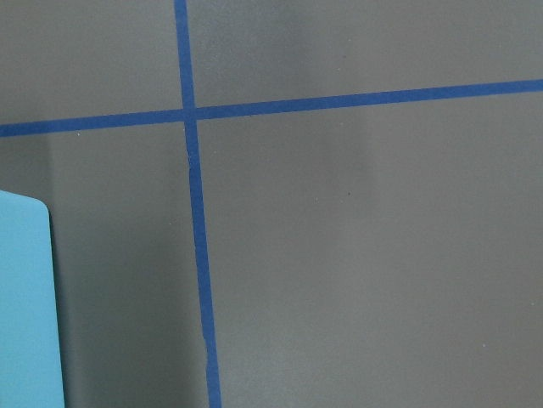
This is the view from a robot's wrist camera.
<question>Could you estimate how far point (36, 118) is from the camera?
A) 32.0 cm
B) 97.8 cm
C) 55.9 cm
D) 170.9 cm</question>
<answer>A</answer>
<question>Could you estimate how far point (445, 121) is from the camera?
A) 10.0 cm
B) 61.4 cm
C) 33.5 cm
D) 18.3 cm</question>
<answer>C</answer>
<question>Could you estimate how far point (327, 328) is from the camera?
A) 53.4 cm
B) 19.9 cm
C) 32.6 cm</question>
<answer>C</answer>
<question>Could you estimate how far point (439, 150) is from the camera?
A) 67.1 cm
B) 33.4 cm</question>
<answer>B</answer>
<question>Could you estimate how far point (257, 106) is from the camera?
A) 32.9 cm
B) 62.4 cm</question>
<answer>A</answer>
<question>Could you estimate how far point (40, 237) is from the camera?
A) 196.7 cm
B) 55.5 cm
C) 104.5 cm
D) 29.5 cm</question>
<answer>D</answer>
